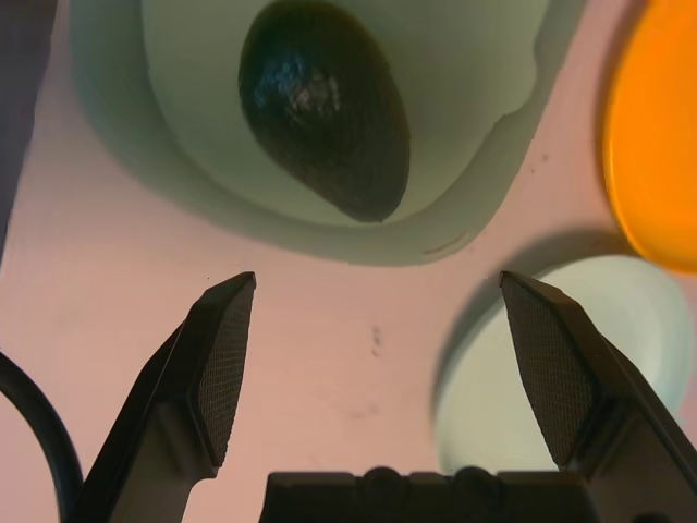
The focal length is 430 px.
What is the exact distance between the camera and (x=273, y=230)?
0.210m

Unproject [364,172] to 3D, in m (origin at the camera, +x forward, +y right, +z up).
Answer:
(0.171, 0.009, 0.035)

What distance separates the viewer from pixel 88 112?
0.171 meters

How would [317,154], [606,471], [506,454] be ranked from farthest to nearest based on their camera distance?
1. [506,454]
2. [317,154]
3. [606,471]

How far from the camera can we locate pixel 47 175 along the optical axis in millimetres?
175

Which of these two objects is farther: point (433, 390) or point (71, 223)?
point (433, 390)

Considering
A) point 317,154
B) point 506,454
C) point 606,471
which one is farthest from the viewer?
point 506,454

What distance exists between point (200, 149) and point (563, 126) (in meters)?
0.189

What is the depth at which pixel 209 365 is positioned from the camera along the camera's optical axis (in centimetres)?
8.7

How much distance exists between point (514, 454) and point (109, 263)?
0.279 meters

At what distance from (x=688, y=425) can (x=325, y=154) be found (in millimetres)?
367

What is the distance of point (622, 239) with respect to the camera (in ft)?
0.864

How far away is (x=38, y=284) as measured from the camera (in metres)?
0.191

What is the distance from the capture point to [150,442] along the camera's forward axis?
7.3 centimetres

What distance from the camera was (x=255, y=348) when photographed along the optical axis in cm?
22.8

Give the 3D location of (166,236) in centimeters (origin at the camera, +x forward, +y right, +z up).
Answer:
(20.1, -8.3, 1.1)

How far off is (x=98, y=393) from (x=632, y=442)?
226mm

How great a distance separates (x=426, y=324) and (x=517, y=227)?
0.076 m

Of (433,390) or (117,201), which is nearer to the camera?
(117,201)

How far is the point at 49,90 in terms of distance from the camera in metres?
0.165

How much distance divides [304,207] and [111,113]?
0.297ft

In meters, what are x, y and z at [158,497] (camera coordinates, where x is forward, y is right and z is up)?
(0.074, -0.032, -0.042)

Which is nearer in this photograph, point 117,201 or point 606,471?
point 606,471
